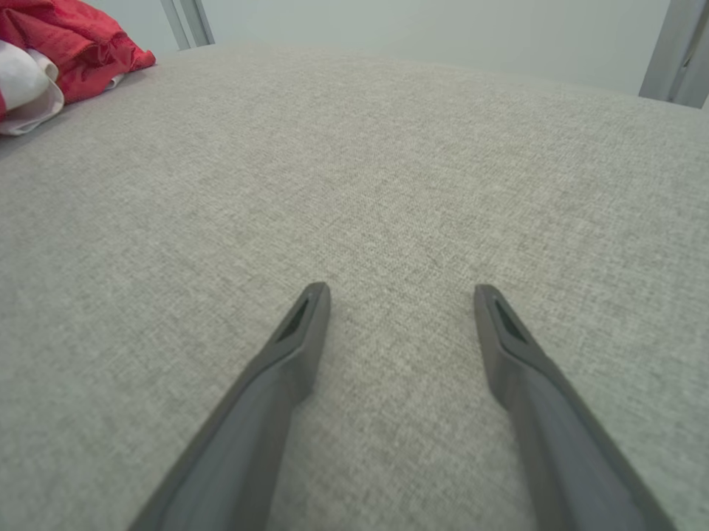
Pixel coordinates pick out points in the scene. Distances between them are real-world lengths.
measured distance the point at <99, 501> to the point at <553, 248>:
13.6cm
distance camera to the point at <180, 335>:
11.1cm
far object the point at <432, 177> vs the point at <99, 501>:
the point at <432, 177>
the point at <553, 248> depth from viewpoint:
11.0cm
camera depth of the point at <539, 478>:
6.2cm
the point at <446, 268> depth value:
11.1cm
